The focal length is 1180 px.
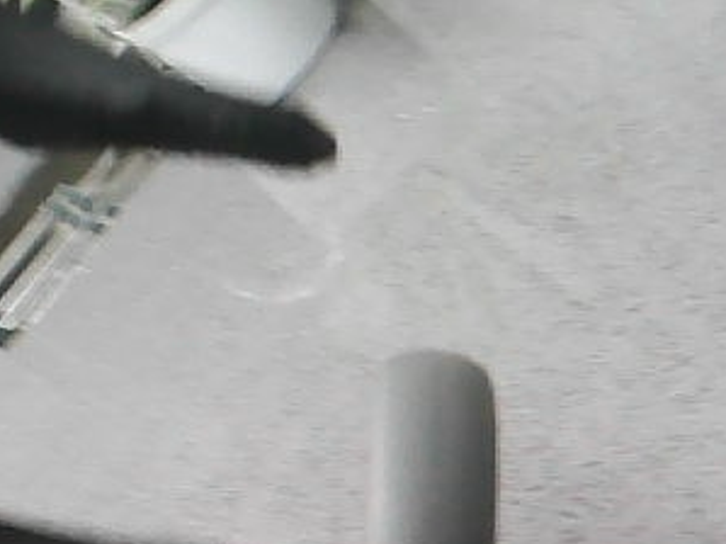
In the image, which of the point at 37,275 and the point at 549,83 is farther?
the point at 37,275

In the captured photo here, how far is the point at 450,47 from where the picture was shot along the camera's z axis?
34.58 inches

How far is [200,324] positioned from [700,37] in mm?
405

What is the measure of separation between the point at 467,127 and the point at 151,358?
29.7cm

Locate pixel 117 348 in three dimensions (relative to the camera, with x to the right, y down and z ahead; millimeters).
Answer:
(-193, 61, 946)

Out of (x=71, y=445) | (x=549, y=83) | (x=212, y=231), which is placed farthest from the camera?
(x=212, y=231)

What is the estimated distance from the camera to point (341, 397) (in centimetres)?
65.5

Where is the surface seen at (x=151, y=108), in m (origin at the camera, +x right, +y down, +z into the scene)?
(-0.034, -0.026, 0.197)

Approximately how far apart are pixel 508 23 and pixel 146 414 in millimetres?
368

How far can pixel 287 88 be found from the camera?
1.075 meters

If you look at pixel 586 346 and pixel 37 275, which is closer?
pixel 586 346

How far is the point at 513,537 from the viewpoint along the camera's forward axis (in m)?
0.482

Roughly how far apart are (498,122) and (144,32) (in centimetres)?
40.4

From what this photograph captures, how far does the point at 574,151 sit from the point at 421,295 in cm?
11.5

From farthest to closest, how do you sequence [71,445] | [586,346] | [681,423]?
[71,445]
[586,346]
[681,423]

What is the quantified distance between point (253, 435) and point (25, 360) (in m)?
0.463

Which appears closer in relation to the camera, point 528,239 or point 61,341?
point 528,239

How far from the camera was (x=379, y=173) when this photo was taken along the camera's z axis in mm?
816

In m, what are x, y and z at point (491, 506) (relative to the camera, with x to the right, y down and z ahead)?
(0.010, 0.018, 0.092)

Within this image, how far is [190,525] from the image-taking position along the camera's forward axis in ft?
2.214

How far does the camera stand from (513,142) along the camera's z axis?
2.333 feet

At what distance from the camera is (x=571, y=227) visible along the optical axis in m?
0.607

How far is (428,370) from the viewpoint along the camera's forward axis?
0.095 meters
